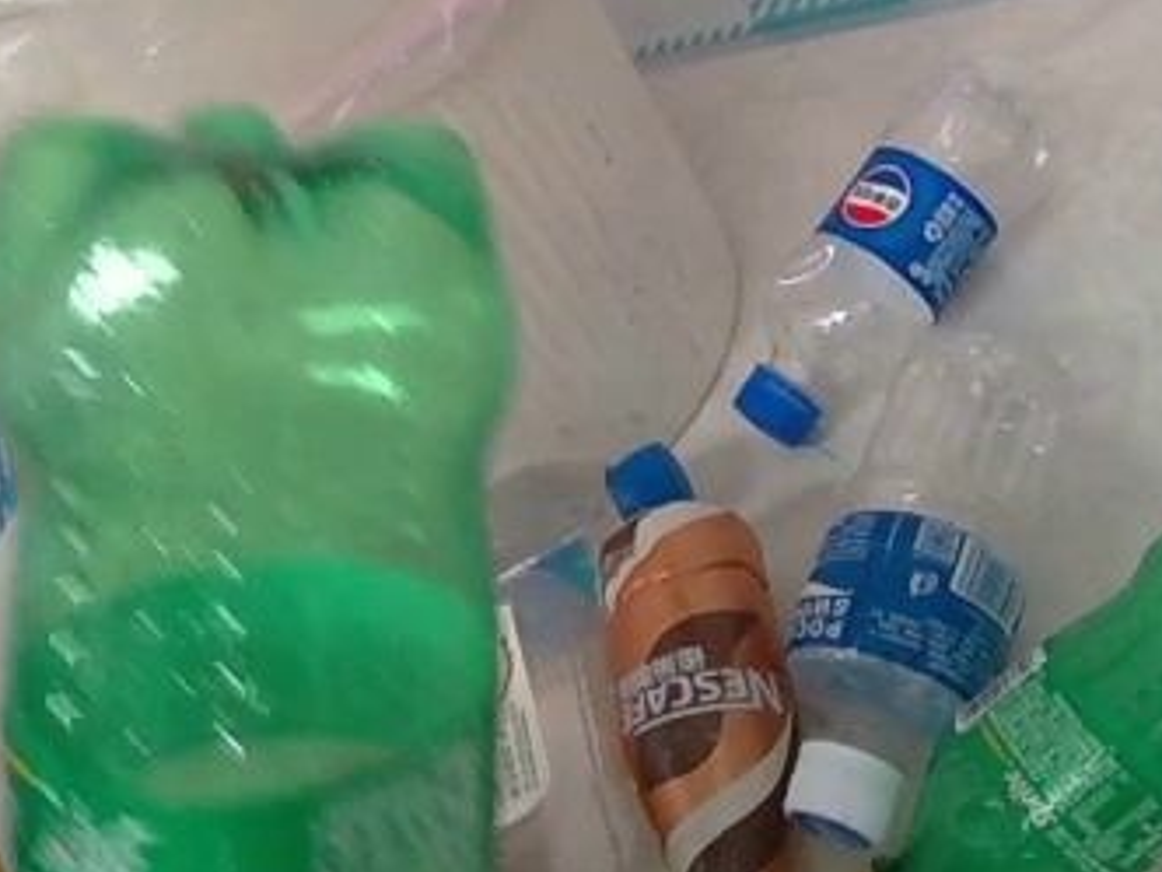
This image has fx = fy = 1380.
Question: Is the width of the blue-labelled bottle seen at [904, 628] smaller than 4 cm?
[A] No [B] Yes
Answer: [A] No

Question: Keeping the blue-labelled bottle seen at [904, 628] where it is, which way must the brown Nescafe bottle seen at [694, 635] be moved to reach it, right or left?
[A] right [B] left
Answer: [A] right

